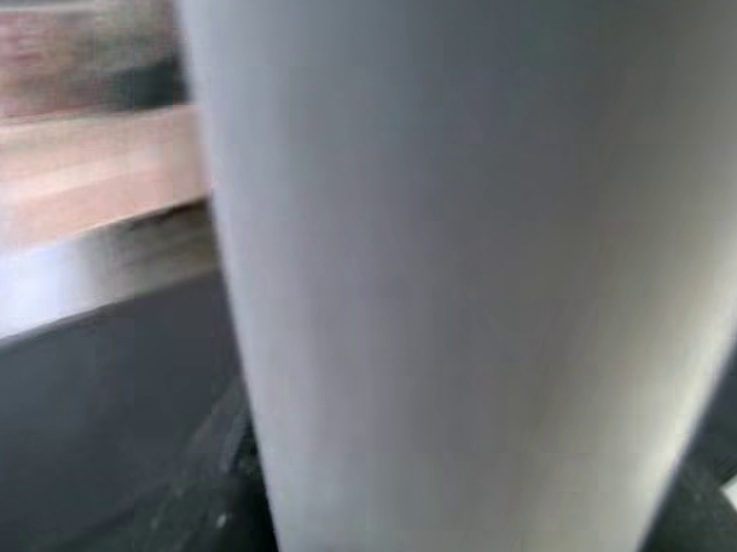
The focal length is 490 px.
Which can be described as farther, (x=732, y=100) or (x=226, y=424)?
(x=226, y=424)

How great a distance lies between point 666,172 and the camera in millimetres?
43

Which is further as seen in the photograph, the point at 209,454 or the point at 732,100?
the point at 209,454

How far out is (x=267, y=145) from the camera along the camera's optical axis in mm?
49

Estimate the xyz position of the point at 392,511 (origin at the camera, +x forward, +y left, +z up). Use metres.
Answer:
(0.064, -0.003, -0.031)

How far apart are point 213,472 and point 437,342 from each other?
0.116 feet

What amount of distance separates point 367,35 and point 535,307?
3.0 cm

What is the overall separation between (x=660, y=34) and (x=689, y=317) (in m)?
0.030

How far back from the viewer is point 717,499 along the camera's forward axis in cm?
6.3

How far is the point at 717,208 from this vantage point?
46 millimetres

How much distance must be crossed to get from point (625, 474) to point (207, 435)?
0.056 meters

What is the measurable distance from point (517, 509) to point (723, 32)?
5.6 centimetres

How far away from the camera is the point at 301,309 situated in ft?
0.184

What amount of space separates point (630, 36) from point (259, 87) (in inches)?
1.25

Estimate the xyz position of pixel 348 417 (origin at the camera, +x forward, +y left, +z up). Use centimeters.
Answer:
(6.0, 0.2, -1.7)

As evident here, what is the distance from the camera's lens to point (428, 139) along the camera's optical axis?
0.043 m

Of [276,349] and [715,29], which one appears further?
[276,349]

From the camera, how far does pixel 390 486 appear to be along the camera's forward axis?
0.204ft

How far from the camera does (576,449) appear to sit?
0.192ft

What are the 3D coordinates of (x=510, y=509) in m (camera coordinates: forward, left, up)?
(0.064, -0.018, -0.030)

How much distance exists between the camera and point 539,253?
4.6 cm
